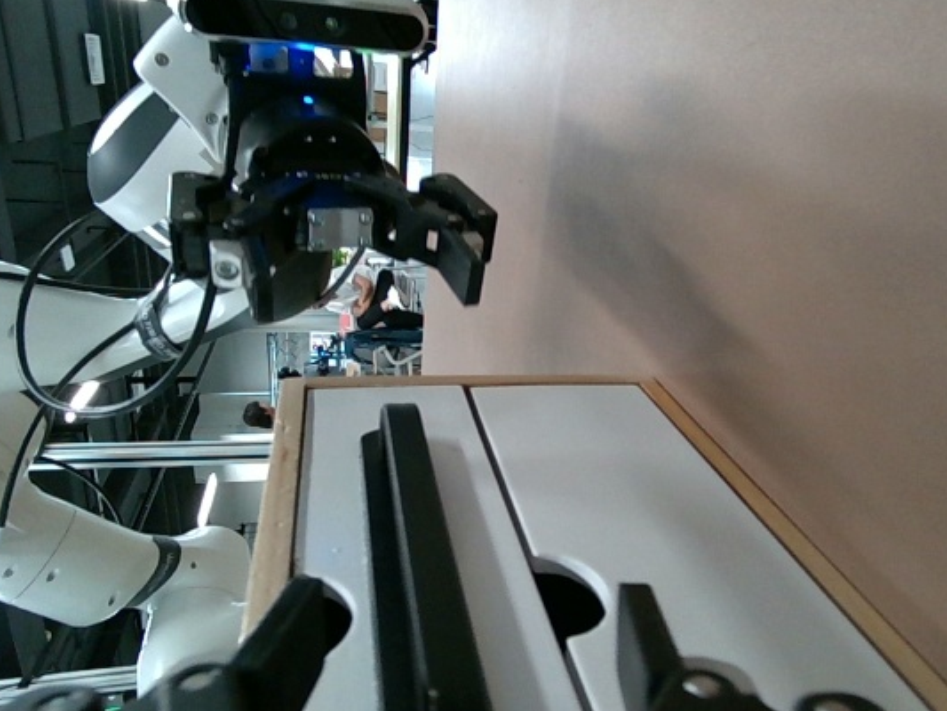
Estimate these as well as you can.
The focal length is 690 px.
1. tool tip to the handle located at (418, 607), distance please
~16 millimeters
